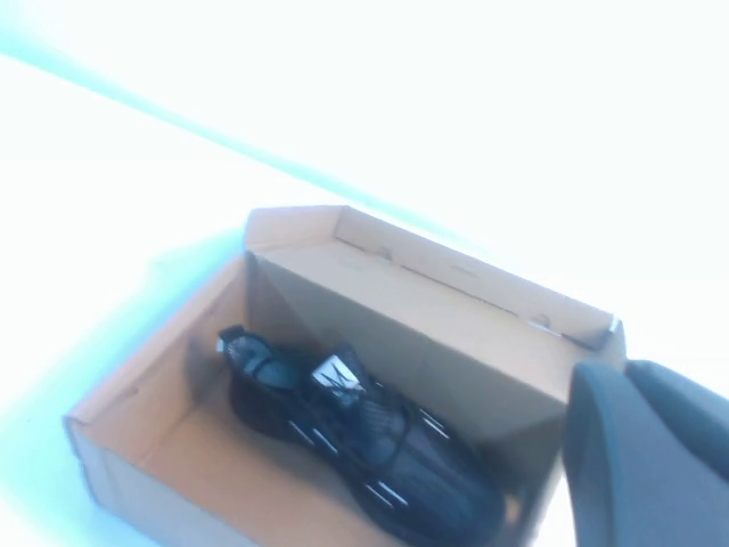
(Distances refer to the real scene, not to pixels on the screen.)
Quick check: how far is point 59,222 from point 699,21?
about 26.6 inches
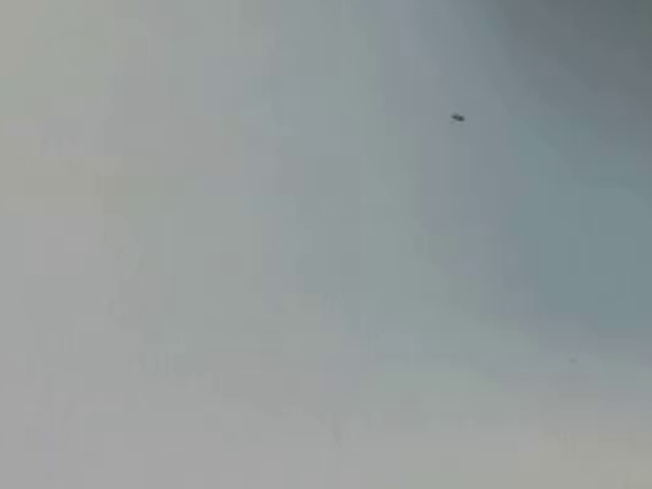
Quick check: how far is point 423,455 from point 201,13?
about 5.9 inches
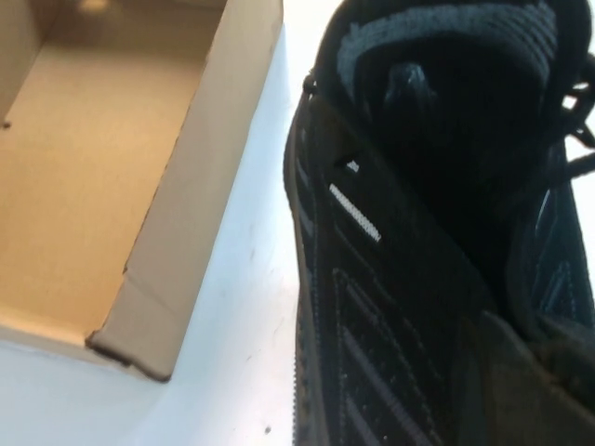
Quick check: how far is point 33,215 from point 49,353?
about 4.2 inches
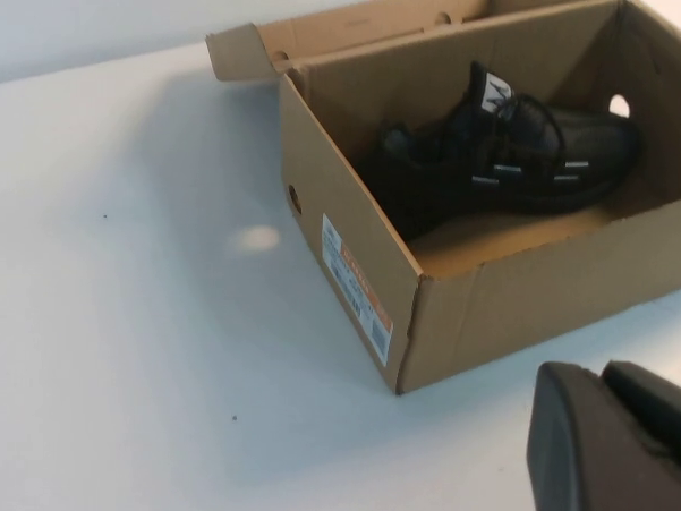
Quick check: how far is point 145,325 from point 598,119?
about 15.2 inches
